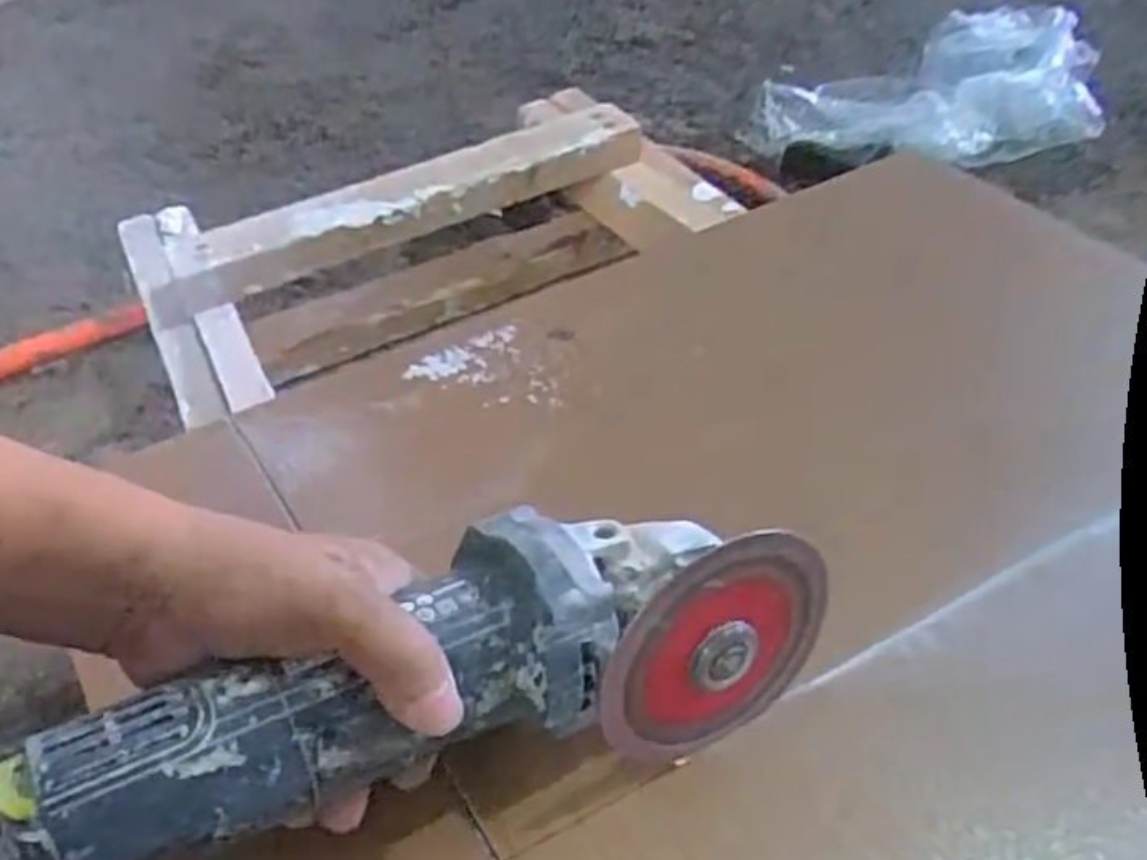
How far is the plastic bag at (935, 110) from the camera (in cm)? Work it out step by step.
Endpoints: (749, 117), (1090, 78)
Physical size ≈ 30.6 cm
Apparent size = √((1090 - 749)² + (117 - 78)²) = 343 px
Focal length ≈ 1030 px
Depth = focal length × physical size / apparent size = 1030 × 30.6 / 343 = 91.9 cm
